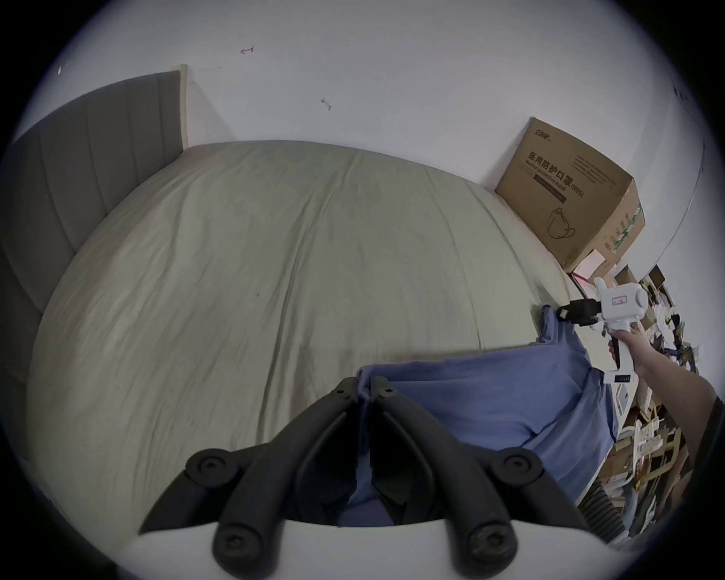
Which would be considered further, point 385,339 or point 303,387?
point 385,339

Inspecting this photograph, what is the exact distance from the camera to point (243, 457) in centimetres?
5.0

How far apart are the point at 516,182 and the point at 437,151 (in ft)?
1.444

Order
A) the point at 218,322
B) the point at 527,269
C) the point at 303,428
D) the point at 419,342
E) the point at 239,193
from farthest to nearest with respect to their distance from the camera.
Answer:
the point at 527,269 → the point at 239,193 → the point at 419,342 → the point at 218,322 → the point at 303,428

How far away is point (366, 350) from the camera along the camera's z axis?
223mm

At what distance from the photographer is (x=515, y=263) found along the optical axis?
449mm

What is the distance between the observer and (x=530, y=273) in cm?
44.8

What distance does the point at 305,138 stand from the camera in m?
0.690

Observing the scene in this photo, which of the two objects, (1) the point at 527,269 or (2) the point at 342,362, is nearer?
(2) the point at 342,362

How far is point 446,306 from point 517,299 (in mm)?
196

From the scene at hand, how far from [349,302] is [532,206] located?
100.0cm

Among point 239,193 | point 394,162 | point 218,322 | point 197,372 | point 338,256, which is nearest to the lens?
point 197,372

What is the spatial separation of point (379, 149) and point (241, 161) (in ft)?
1.798

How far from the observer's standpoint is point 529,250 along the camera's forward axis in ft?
1.802

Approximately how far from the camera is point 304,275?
0.269 metres

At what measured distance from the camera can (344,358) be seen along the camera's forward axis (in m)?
0.212

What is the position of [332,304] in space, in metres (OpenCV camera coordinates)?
(-0.036, 0.016, 0.252)

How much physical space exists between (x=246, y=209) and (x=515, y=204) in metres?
1.115

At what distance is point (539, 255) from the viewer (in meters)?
0.560

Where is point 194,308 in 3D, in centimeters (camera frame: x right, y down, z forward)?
(-19.5, 2.0, 20.0)

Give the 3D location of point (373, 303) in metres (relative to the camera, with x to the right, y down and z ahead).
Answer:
(0.013, 0.016, 0.267)

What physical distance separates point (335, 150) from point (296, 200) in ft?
1.415

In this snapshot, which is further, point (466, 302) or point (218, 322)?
point (466, 302)
